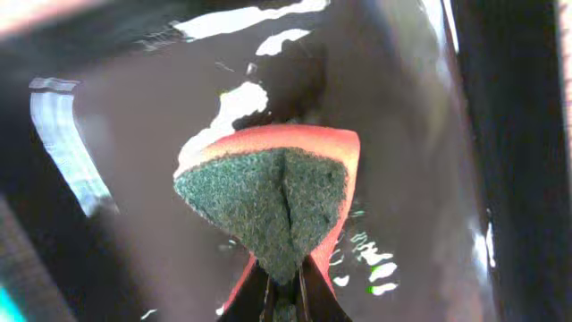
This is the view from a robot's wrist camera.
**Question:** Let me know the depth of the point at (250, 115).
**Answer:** 124 mm

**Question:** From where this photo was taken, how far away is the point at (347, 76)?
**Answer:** 120 mm

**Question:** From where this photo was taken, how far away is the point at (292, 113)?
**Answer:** 124 mm

